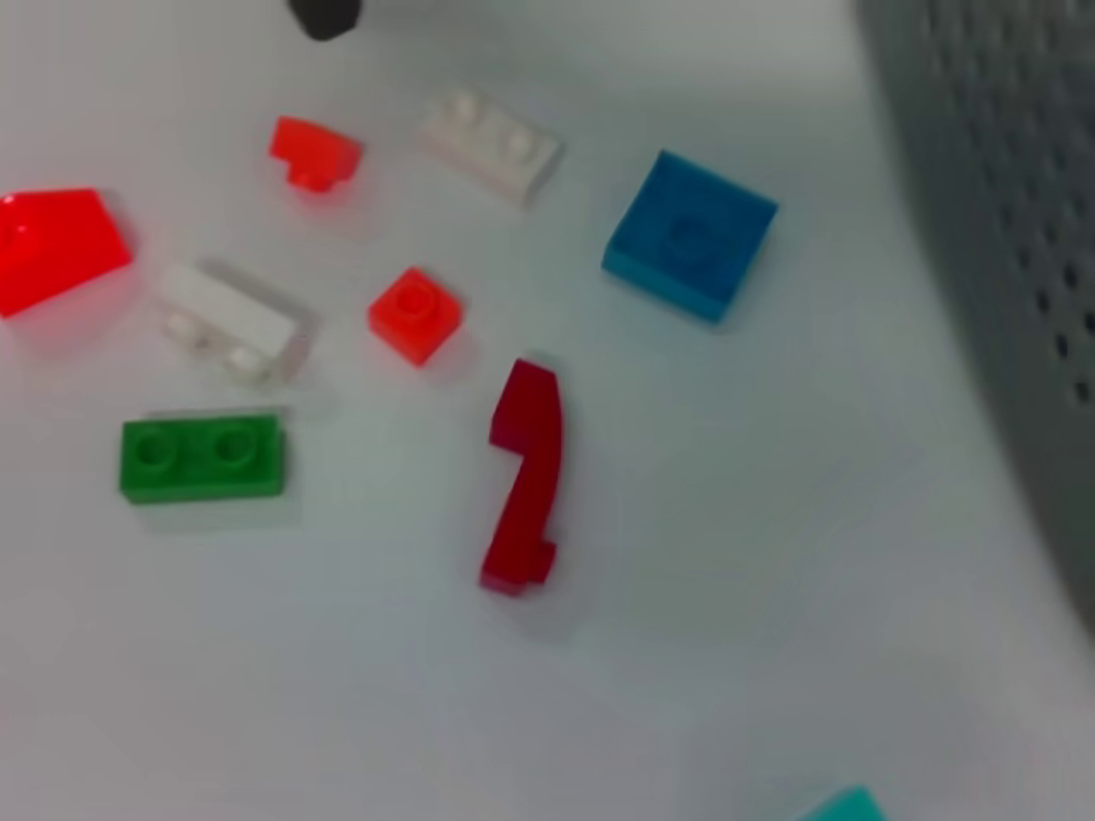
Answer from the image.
<question>Which way would you flick the green brick at pixel (226, 457), right or left from the camera's view, to shrink its gap to the blue block at pixel (686, 240)? Format: JSON</question>
<answer>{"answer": "right"}</answer>
<question>Which direction would be a mistaken instruction for sliding from the dark red curved block at pixel (526, 426) over to the bright red block at pixel (320, 158) in this image, right or left? Format: JSON</question>
<answer>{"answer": "right"}</answer>
<question>Suppose a straight sweep across the picture passes the bright red block at pixel (320, 158) and then the dark red curved block at pixel (526, 426). Does it end on the right or left side? Format: JSON</question>
<answer>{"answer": "right"}</answer>
<question>Drawing a vertical divider line midway between the green brick at pixel (226, 457) and the blue block at pixel (686, 240), which side of it is the green brick at pixel (226, 457) on, left or right? Format: JSON</question>
<answer>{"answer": "left"}</answer>
